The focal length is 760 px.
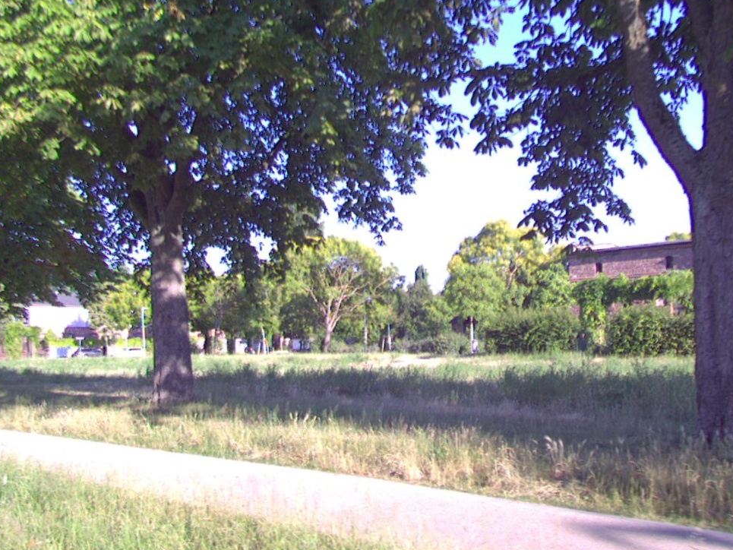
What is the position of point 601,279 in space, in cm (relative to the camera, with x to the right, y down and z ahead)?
(1145, 21, 3654)

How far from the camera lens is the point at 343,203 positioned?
1699 cm

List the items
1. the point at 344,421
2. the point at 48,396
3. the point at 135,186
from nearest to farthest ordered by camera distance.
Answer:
the point at 344,421 → the point at 48,396 → the point at 135,186

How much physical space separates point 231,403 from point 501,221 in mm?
41487

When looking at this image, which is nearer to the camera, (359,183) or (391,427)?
(391,427)

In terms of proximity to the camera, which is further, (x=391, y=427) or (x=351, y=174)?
(x=351, y=174)

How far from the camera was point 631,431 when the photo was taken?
22.8 ft

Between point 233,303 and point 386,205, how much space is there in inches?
2194

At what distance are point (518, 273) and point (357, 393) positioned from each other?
4499 cm

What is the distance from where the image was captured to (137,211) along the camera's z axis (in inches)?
652

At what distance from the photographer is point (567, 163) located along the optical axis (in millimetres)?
10758

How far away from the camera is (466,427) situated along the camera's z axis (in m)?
7.63

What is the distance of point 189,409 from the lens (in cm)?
1047

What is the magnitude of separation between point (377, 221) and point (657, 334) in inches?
753

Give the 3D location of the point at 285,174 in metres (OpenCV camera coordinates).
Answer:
(-1.52, -1.84, 14.69)

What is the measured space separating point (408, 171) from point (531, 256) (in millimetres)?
37942

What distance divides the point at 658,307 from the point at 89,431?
1046 inches

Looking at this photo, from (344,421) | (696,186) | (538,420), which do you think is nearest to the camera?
(696,186)

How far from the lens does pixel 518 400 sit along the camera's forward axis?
32.8 ft

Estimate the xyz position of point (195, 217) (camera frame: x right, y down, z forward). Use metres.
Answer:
(-3.51, -1.14, 15.94)

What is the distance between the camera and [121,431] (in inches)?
383

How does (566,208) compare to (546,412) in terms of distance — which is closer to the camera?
(546,412)

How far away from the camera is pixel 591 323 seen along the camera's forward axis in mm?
36812
